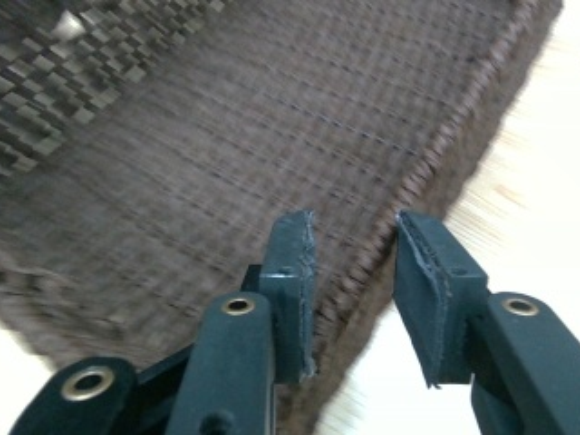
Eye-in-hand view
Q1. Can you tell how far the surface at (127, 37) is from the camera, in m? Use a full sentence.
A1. The distance between the lens and the surface at (127, 37) is 0.288m.

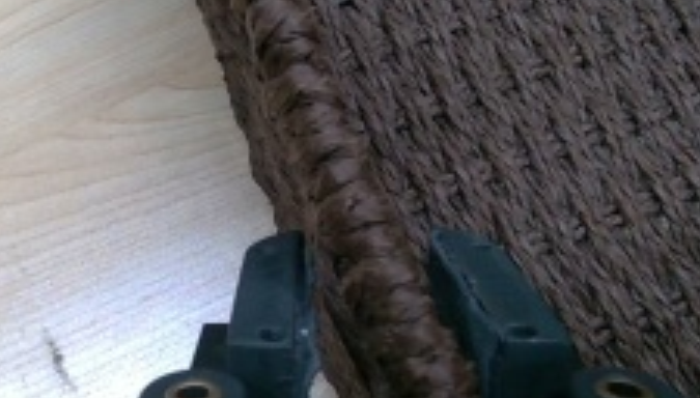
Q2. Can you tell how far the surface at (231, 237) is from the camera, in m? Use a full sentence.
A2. The distance between the lens and the surface at (231, 237) is 0.197m.

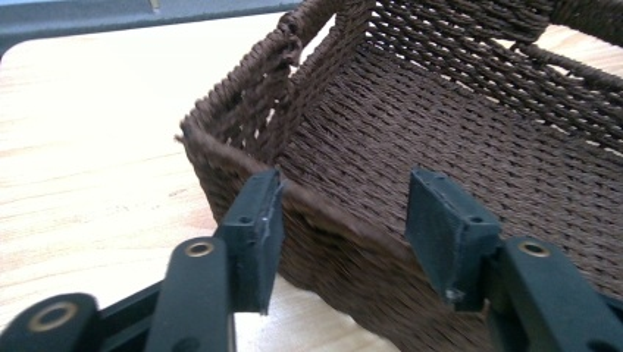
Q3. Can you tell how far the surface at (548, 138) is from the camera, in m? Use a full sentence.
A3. The distance between the lens and the surface at (548, 138) is 0.292m.

